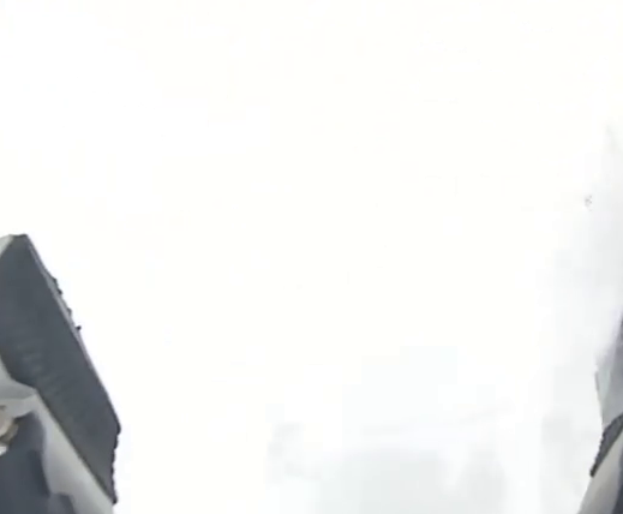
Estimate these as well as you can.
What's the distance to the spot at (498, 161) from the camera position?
It's about 0.349 m away.
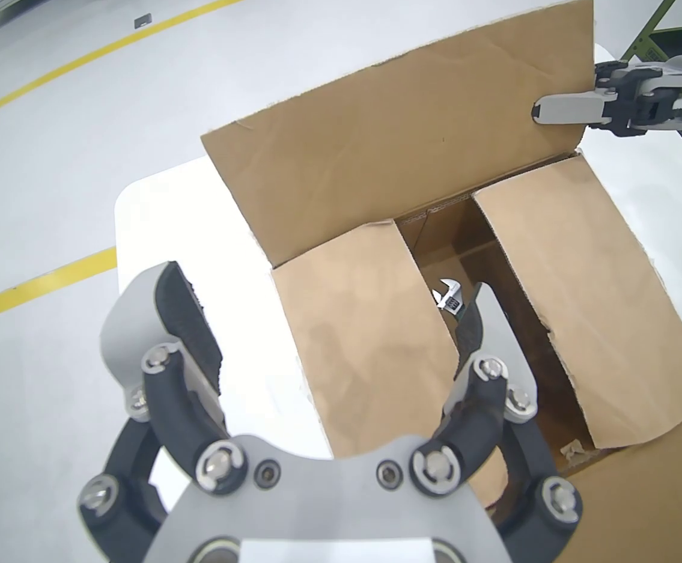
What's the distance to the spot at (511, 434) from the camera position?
It's about 0.082 m away.
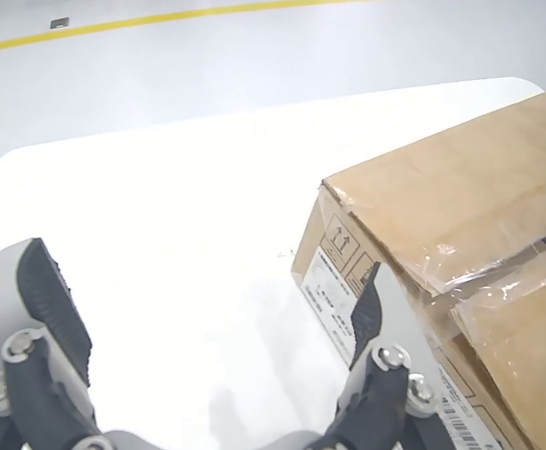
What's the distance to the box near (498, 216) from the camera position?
It's about 0.266 m away.
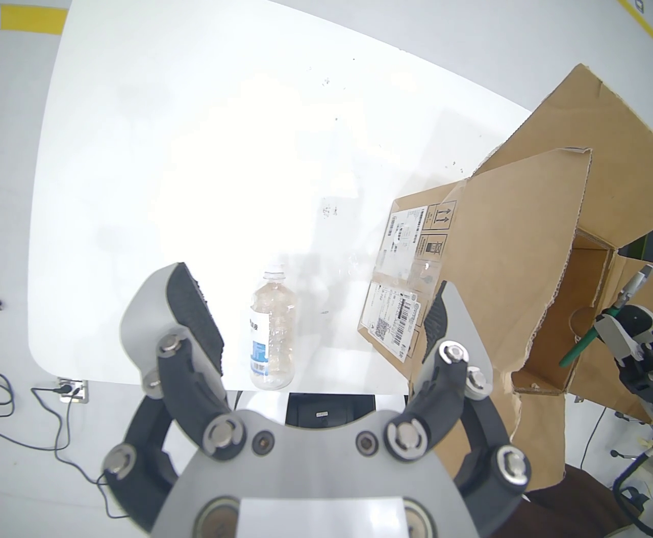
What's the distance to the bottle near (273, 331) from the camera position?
It's about 0.337 m away.
